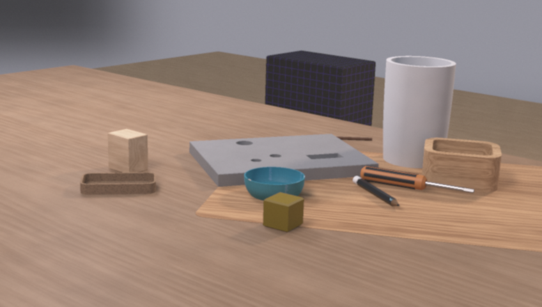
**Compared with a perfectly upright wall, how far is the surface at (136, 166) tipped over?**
0°

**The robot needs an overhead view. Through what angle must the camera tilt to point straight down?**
74°

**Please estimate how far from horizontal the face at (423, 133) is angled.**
87°

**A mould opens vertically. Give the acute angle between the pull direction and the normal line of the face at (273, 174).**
80°

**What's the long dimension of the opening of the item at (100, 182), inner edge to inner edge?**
3 in

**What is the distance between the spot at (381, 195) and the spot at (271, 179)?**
5 in

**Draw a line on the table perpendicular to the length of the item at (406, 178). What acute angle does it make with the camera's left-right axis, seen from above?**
64°

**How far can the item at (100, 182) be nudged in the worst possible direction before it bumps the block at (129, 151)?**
1 in

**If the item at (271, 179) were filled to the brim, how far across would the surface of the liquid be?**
2 in

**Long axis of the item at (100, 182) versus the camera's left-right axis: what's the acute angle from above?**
8°

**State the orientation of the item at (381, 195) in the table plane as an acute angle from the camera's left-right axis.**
67°

